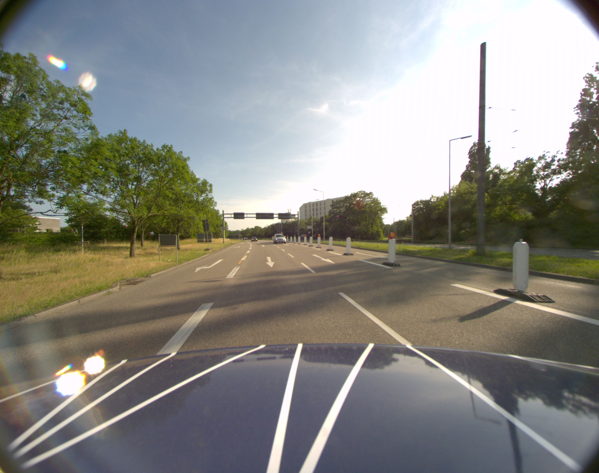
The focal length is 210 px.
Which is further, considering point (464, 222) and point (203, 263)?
point (464, 222)

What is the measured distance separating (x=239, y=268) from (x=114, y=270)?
20.7 feet

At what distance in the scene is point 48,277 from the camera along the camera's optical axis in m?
8.34

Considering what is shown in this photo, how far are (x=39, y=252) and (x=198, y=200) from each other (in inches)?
549

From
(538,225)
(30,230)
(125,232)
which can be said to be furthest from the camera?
(125,232)

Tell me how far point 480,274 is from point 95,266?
18.5 m

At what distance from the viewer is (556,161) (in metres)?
25.1

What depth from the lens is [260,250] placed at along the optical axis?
75.9ft

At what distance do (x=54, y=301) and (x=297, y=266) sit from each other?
8.26 metres

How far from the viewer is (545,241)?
69.6ft

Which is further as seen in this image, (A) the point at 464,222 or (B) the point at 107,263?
(A) the point at 464,222

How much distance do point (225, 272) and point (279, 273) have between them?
2816 millimetres

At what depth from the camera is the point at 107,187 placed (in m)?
13.4

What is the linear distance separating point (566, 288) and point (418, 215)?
2180 inches

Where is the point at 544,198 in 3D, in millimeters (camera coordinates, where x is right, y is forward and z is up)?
(27321, 23576, 4514)

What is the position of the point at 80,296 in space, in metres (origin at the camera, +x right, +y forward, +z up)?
(-6.24, 5.97, -1.63)

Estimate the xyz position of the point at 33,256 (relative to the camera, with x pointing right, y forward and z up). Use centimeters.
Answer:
(-1961, 1541, -133)

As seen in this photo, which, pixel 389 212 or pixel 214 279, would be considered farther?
pixel 389 212

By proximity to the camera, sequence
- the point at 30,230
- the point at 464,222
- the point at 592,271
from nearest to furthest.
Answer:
1. the point at 592,271
2. the point at 30,230
3. the point at 464,222

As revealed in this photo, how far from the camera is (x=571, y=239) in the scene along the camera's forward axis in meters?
19.3

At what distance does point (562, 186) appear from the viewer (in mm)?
23787

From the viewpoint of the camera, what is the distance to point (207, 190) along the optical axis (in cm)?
2505

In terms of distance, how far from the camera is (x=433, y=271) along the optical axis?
8242 mm
